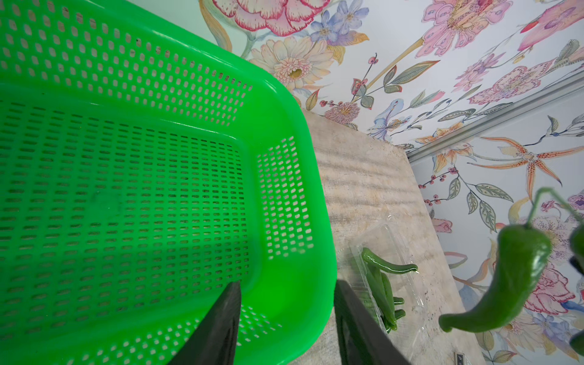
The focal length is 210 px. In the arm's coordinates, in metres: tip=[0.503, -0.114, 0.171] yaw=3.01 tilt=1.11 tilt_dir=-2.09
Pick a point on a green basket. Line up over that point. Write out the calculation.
Green basket: at (163, 196)
Spot straight below the gripper: (195, 298)
Error right in the picture ~ -0.053 m
Error up in the picture ~ 0.087 m
Picture right, in the arm's axes = (cos(yaw), sin(yaw)) = (cos(3.01), sin(3.01)) = (-0.991, 0.131)
Picture up, in the arm's axes = (-sin(yaw), cos(yaw)) = (-0.131, -0.991)
Move = error right * picture right + error up * picture up = -0.053 * (-0.991, 0.131) + 0.087 * (-0.131, -0.991) = (0.041, -0.093) m
Target = tip + move = (0.503, -0.114) + (0.041, -0.093) = (0.544, -0.207) m
Length of the move = sqrt(0.041**2 + (-0.093)**2) = 0.102 m
Lined up before the move (within 0.02 m)? 0.102 >= 0.02, so no
